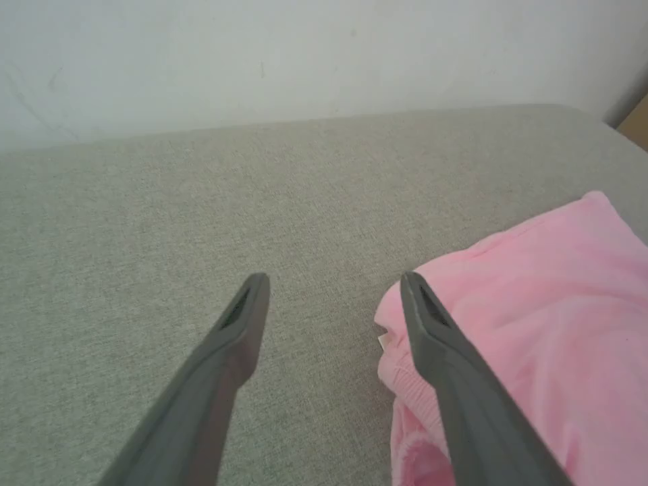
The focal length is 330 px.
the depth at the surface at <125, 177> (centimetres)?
26.0 centimetres
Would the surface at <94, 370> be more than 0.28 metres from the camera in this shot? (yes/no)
no
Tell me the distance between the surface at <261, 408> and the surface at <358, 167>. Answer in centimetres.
22.0 centimetres
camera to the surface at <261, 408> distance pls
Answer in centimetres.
16.3 centimetres
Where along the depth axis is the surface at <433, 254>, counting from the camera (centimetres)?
24.6 centimetres
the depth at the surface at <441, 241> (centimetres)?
25.6 centimetres
